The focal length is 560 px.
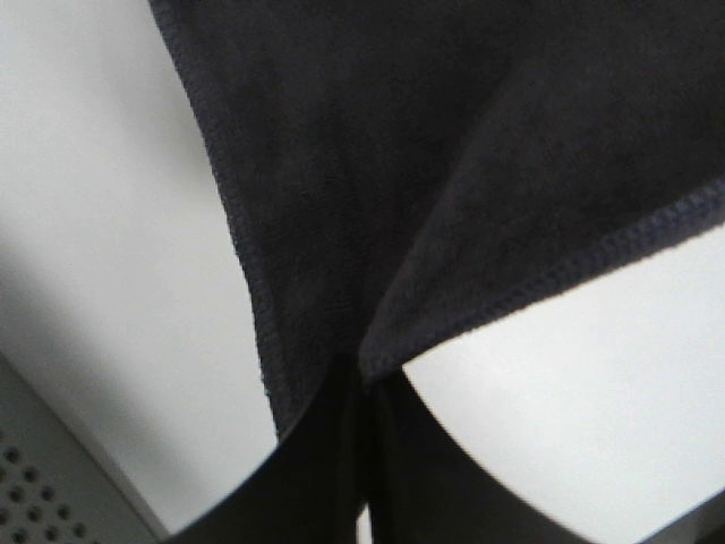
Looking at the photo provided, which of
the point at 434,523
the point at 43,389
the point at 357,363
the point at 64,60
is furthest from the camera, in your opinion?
the point at 43,389

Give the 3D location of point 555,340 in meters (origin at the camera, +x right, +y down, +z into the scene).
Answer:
(0.084, 0.040, 0.242)

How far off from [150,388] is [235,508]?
0.194 meters

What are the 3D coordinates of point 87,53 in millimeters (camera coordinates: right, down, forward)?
(-97, -69, 200)

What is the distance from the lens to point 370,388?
100 millimetres

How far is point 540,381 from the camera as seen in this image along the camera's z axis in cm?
24.8

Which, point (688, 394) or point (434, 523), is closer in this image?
point (434, 523)

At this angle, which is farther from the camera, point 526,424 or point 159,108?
point 526,424

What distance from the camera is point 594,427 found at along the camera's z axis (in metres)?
0.257

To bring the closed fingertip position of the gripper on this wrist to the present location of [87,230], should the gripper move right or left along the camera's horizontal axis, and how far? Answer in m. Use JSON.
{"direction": "left", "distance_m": 0.106}

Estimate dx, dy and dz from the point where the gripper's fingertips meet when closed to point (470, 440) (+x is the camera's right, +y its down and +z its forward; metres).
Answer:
(0.050, 0.056, 0.136)

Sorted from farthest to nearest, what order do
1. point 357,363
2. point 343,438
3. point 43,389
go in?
point 43,389
point 357,363
point 343,438

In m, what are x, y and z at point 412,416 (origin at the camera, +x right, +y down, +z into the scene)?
(0.008, 0.027, 0.090)

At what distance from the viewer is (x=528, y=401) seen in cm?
25.1

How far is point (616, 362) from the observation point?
246mm

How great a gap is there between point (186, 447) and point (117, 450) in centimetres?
3.0

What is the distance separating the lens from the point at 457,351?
0.242 metres

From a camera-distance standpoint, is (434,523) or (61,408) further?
(61,408)

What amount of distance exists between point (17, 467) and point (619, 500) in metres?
0.273

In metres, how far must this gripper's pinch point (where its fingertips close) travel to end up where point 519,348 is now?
0.140

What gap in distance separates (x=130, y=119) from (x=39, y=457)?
0.151 meters

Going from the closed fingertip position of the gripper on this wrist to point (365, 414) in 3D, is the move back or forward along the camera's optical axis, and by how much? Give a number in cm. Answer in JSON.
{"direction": "back", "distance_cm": 2.1}

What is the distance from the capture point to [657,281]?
0.769ft

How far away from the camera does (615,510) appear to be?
27.3 cm

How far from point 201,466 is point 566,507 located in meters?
0.174

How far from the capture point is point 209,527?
61mm

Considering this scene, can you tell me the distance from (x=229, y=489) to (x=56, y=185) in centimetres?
15.3
